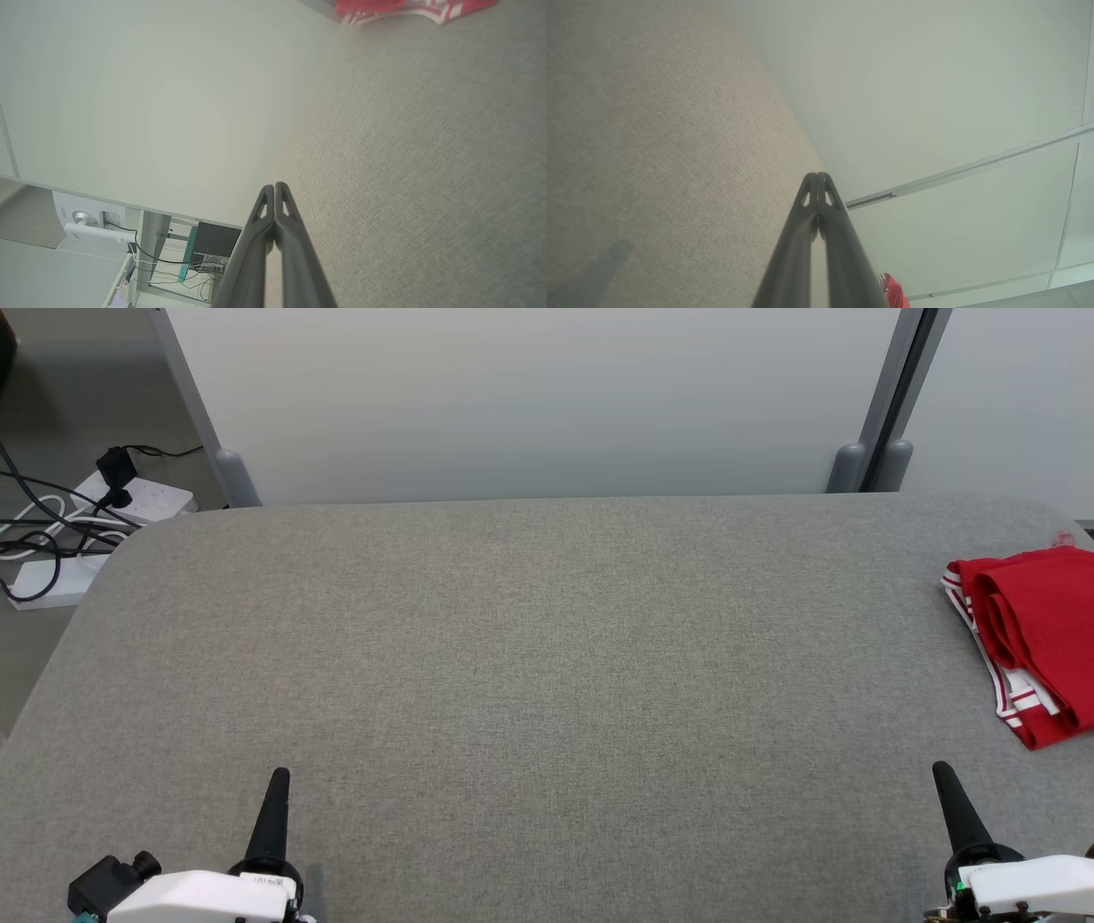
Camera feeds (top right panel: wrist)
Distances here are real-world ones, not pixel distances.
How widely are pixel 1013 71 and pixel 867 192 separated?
695mm

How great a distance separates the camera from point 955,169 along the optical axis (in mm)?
903

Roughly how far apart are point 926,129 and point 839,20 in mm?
505

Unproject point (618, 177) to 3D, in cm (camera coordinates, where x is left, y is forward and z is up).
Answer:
(13.4, 13.3, -0.9)

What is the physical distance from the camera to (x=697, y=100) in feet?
0.707

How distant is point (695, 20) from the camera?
26.2cm

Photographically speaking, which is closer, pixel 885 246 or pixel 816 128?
pixel 816 128

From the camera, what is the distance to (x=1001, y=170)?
883mm

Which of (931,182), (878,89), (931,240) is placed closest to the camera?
(878,89)

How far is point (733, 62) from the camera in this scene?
309mm

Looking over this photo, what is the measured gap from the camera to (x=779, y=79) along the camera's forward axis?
73.7cm

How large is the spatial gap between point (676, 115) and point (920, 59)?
0.749m

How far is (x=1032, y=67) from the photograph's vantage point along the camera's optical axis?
656mm

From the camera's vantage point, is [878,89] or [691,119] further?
[878,89]

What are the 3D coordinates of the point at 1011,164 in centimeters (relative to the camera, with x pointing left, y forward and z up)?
(-81.6, 86.4, -0.6)

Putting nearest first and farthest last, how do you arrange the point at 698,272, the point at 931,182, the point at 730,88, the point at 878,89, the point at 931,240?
the point at 698,272
the point at 730,88
the point at 878,89
the point at 931,182
the point at 931,240

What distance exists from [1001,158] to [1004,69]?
14.68 inches

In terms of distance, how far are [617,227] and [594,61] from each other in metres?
0.119

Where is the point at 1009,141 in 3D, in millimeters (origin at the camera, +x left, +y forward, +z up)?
(-755, 813, 84)

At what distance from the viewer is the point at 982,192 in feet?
3.121

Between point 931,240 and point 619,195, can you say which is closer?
point 619,195

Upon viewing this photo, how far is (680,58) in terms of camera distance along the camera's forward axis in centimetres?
21.5

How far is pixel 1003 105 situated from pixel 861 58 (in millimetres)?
548
